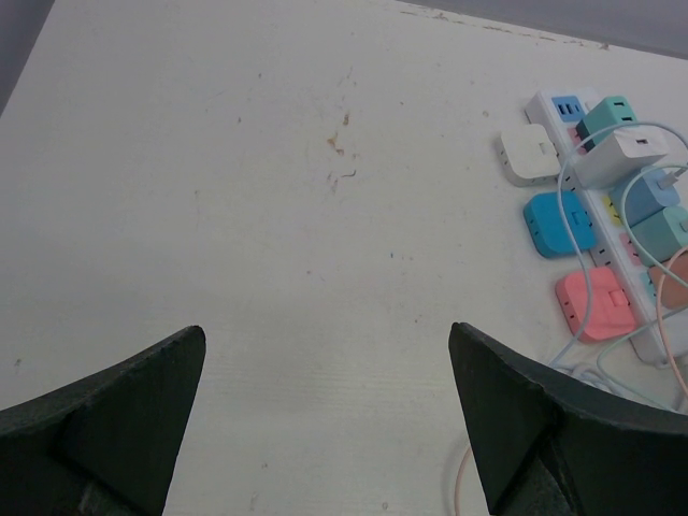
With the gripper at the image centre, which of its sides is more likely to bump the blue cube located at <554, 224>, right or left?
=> Right
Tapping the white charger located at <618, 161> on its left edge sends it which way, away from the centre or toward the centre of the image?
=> Away from the centre
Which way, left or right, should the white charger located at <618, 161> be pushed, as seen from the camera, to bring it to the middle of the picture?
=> Left
